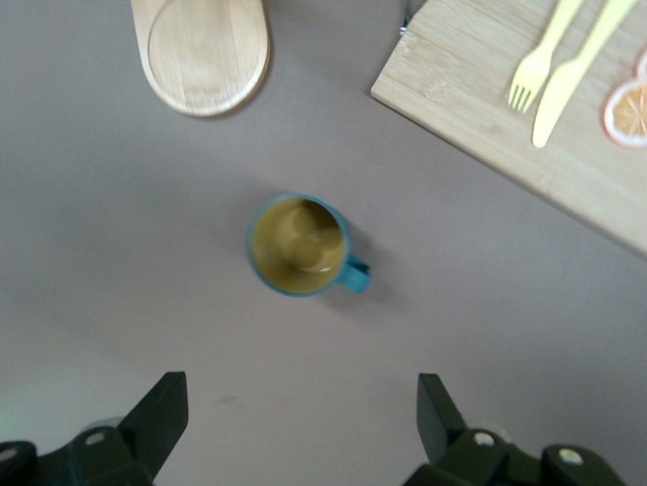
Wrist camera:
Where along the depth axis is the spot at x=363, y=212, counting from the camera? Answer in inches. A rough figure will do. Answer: about 16in
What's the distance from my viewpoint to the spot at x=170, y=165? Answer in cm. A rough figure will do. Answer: about 42cm
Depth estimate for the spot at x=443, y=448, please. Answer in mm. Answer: about 116mm
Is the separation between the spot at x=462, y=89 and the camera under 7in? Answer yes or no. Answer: no
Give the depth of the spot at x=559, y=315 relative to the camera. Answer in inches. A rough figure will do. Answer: about 15in
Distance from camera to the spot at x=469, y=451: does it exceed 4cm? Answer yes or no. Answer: yes
